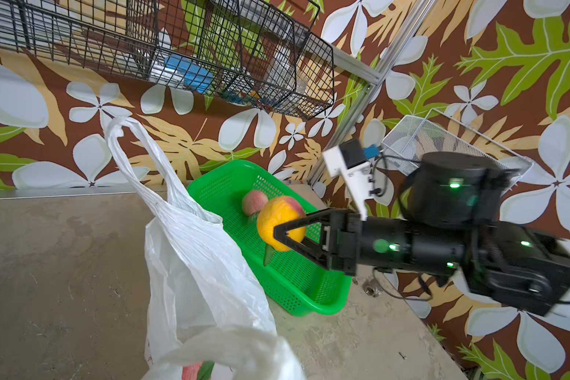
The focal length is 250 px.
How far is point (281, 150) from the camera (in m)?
0.80
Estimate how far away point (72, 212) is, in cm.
45.5
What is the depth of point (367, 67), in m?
0.70
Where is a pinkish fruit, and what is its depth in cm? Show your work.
Location: (255, 199)
Endpoints: (244, 213), (262, 192)
Span in pixels = sqrt((262 - 244)**2 + (213 - 192)**2) = 28 px
True span ~ 6.7 cm
Distance = focal length * true span / span in pixels = 250 * 6.7 / 28 = 59.8 cm
